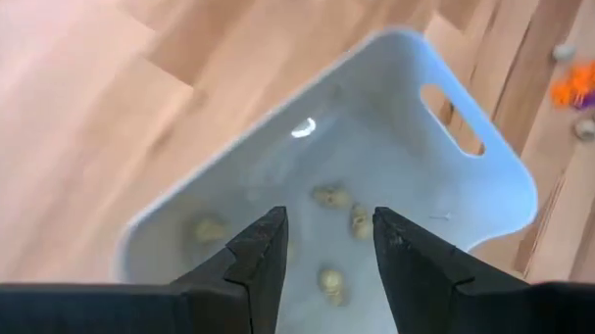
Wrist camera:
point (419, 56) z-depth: 18 centimetres
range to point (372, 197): 24 centimetres
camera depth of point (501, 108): 28 centimetres
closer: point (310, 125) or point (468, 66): Point (310, 125)
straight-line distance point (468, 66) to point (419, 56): 13 centimetres
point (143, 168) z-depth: 22 centimetres
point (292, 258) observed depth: 23 centimetres
